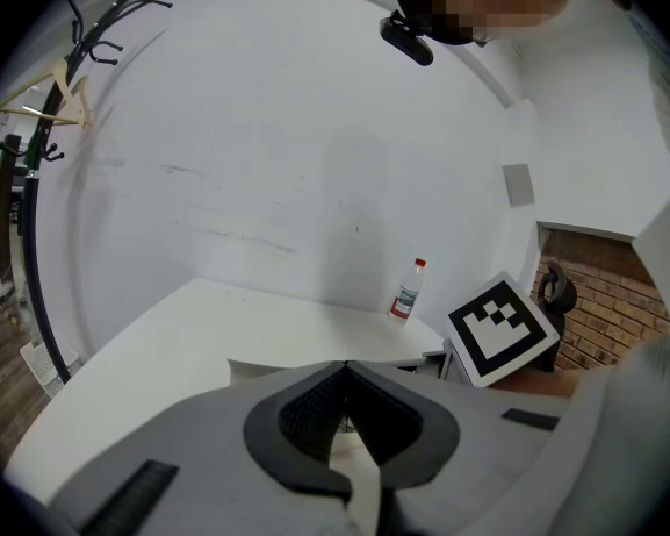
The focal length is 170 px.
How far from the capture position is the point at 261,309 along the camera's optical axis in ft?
1.38

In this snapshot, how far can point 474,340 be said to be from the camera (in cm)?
9.4

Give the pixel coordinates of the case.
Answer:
(258, 371)

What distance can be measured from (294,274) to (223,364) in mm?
335

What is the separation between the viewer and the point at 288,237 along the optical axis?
1.662ft

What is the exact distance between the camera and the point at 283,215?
0.49 meters

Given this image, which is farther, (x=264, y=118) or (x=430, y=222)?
(x=430, y=222)

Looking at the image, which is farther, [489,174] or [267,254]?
[489,174]

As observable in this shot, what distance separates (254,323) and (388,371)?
0.34m

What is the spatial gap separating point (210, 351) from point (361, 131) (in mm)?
686

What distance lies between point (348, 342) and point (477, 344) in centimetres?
33.7

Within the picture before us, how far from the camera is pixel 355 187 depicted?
20.41 inches

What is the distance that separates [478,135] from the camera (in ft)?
1.90

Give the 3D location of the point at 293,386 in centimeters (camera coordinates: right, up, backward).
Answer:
(-2.0, -5.6, -7.3)

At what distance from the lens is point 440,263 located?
659mm

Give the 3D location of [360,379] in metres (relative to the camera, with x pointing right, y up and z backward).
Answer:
(0.013, -0.061, -0.086)

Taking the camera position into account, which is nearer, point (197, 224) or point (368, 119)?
point (197, 224)

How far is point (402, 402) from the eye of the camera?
0.192 ft
